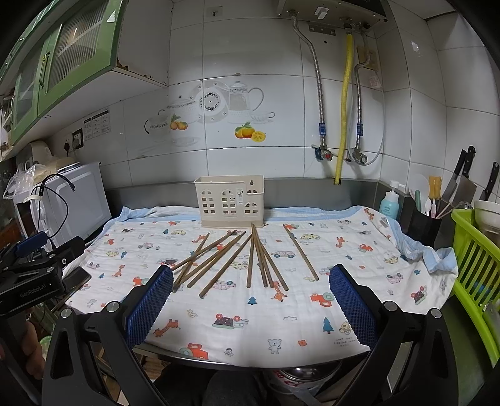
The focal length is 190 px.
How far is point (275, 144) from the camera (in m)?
0.605
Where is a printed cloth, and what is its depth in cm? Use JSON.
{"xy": [312, 328], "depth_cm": 25.5}
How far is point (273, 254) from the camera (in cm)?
44.7
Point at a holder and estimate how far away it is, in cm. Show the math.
Position in the image: (230, 201)
Endpoints: (198, 202), (263, 201)
Span in pixels = √((263 - 198)² + (202 - 201)²) = 65 px
Actual span ≈ 19.1 cm
Distance from the camera = focal length × actual span / span in pixels = 190 × 19.1 / 65 = 55.8 cm
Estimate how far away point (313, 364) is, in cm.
19.8
